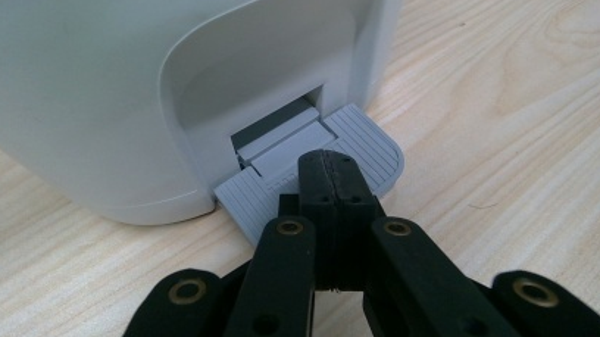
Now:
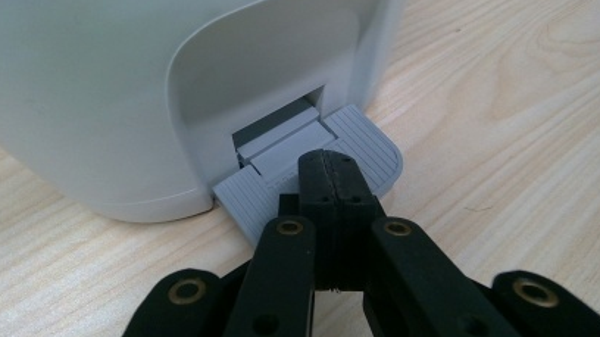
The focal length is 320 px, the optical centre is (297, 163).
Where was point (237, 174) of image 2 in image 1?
[237, 175]
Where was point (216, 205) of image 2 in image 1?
[218, 206]
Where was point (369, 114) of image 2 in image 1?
[371, 112]
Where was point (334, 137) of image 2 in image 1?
[334, 137]
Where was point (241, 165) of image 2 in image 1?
[242, 167]
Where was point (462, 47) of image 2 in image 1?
[466, 42]
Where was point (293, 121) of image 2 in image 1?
[293, 121]
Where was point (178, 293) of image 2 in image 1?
on the gripper
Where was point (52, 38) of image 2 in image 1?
[44, 49]
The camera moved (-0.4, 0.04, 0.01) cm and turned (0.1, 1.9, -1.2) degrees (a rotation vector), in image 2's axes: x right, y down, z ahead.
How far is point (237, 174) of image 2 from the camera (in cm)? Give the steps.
Same point in image 1: (237, 175)
Lens distortion: small
With the camera's turn undone = (237, 175) rotated by (-0.1, -1.9, 1.2) degrees = (226, 174)
Disparity in x = 226 - 237 = -11 px
Pixels from centre = 226 - 297 = -71 px
Depth = (focal length · move right - pixels from centre · move ahead) / disparity = (320 · (-0.4) - (-71) · 0.01) / (-11) = (-128 - (-0.71)) / (-11) = -127.29 / (-11) = 11.6 cm
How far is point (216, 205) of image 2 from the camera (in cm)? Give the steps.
Same point in image 1: (218, 206)
Lens distortion: small
With the camera's turn undone = (218, 206) rotated by (-0.1, -1.9, 1.2) degrees = (206, 205)
Disparity in x = 206 - 216 = -10 px
Pixels from centre = 206 - 297 = -91 px
Depth = (focal length · move right - pixels from centre · move ahead) / disparity = (320 · (-0.4) - (-91) · 0.01) / (-10) = (-128 - (-0.91)) / (-10) = -127.09 / (-10) = 12.7 cm
